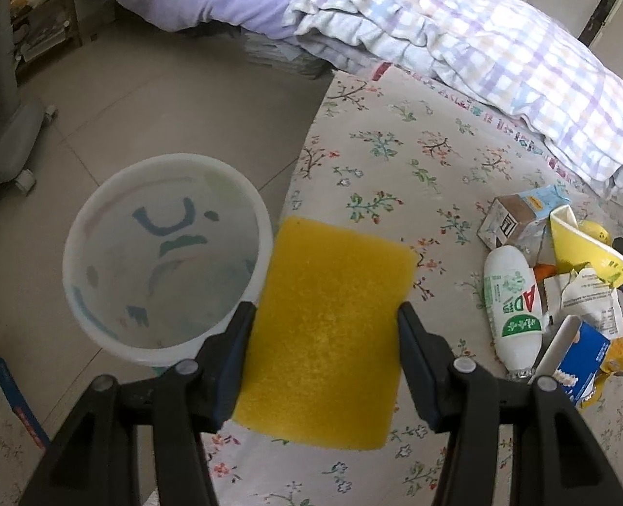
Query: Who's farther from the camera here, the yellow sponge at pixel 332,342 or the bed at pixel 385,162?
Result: the bed
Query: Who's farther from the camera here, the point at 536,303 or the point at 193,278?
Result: the point at 193,278
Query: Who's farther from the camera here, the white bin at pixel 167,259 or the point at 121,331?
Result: the white bin at pixel 167,259
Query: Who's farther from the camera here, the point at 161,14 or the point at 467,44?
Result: the point at 161,14
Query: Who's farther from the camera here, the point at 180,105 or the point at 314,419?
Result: the point at 180,105
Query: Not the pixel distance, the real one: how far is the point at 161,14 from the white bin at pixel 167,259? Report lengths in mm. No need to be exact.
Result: ~885 mm
